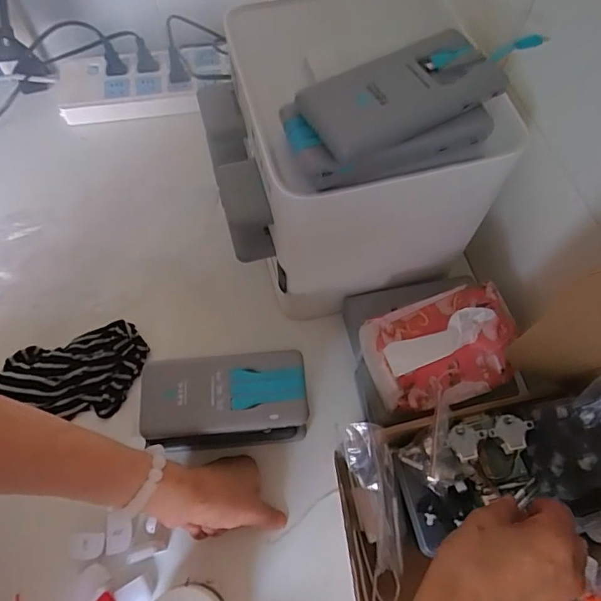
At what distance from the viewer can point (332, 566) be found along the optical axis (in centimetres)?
43.8

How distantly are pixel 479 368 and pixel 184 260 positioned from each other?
0.331 metres

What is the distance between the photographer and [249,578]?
434 mm

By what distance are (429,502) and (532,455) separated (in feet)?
0.317

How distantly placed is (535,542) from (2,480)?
0.331 metres

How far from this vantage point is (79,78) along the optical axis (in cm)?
67.5

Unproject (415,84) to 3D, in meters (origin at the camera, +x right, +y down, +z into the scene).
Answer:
(0.080, -0.149, 0.332)

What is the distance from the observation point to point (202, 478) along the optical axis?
1.300 ft

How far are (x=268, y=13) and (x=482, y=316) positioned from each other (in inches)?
13.02

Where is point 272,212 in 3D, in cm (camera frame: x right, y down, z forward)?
(-2.3, -7.2, 39.3)

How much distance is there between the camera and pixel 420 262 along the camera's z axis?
0.494 m

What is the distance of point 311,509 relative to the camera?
45.6 cm

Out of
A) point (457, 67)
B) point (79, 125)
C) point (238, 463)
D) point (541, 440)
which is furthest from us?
point (79, 125)

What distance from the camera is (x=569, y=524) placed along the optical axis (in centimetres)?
31.1

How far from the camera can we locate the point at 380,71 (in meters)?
0.338

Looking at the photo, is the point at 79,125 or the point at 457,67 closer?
the point at 457,67

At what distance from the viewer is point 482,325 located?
0.427 metres

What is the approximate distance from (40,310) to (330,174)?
350 mm

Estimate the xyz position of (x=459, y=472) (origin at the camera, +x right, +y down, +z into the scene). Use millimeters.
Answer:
(132, 143, 400)

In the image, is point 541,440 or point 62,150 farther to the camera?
point 62,150

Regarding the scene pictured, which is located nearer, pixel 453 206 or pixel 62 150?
pixel 453 206

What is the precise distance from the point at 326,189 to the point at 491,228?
0.774 feet

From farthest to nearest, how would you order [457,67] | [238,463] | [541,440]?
1. [238,463]
2. [541,440]
3. [457,67]
